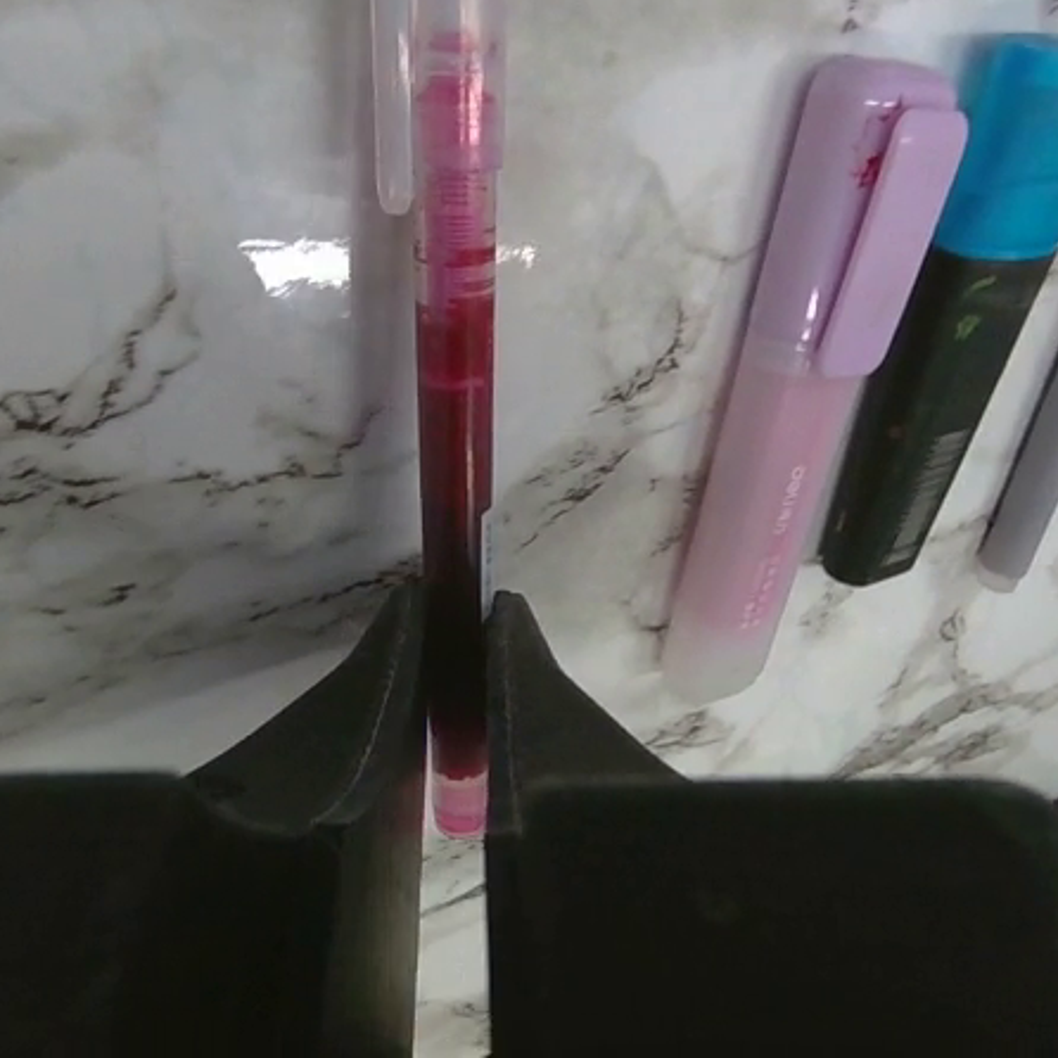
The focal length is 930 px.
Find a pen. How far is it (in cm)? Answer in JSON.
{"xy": [878, 138], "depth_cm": 13.0}
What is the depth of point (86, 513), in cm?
11.7
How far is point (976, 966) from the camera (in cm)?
3.0
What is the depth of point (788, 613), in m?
0.21
